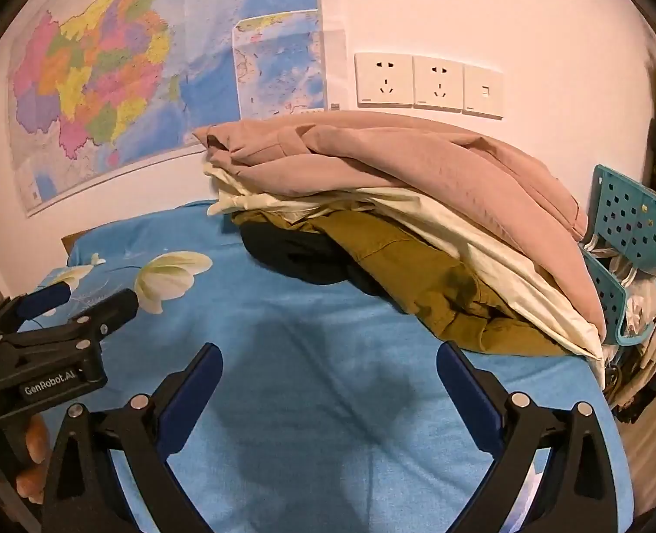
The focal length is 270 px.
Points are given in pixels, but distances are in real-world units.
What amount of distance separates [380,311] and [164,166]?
16.21 inches

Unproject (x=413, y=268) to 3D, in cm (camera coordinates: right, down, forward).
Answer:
(6.4, 0.2, 19.5)

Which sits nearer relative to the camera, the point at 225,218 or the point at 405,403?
the point at 405,403

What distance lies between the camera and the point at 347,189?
0.22 meters

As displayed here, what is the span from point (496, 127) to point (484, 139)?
20.0 cm

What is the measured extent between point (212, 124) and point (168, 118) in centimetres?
8.6

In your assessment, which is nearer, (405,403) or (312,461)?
(312,461)

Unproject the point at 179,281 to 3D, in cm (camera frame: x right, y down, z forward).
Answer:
(-19.6, 1.8, 31.7)

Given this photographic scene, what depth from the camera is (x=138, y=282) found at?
0.32m

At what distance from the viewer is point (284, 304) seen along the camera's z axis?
10.58 inches

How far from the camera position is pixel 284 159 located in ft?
0.83

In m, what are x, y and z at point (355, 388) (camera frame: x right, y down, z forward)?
(0.021, 0.092, 0.186)

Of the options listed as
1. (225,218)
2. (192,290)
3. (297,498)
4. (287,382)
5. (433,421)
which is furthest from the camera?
(225,218)

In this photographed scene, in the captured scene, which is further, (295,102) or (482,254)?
(295,102)

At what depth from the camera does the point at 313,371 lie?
0.20 metres

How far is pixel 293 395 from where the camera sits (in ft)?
0.60

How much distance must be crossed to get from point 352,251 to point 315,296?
7.2cm

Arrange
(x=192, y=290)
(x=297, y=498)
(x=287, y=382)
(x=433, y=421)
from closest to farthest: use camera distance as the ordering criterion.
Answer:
(x=297, y=498)
(x=433, y=421)
(x=287, y=382)
(x=192, y=290)

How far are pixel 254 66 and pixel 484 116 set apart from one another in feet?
1.11

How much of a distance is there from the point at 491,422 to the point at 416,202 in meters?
0.15

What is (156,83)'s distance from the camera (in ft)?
0.95

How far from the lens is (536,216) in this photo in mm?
141

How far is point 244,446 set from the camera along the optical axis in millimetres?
148
